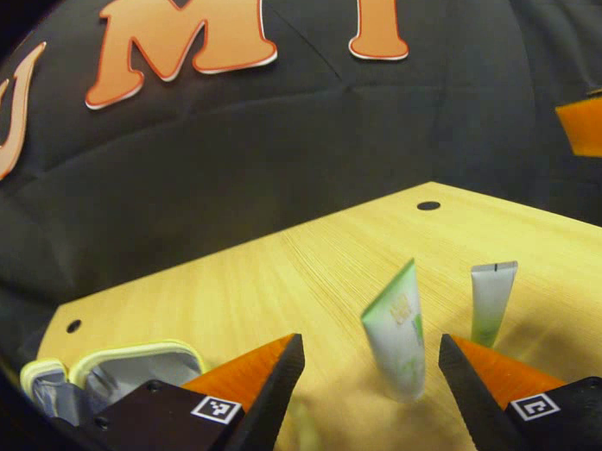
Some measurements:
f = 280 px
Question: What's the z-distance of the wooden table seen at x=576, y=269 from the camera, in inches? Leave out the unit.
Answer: 9.8

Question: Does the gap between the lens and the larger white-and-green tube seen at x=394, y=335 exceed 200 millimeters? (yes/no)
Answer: No

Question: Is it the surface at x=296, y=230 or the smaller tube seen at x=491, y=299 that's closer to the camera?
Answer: smaller tube seen at x=491, y=299

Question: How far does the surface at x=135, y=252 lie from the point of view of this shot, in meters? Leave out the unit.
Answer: 0.529

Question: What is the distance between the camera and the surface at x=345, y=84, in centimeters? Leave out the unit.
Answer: 55.6

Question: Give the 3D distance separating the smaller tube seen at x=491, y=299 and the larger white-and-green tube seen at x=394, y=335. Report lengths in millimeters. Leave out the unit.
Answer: 95

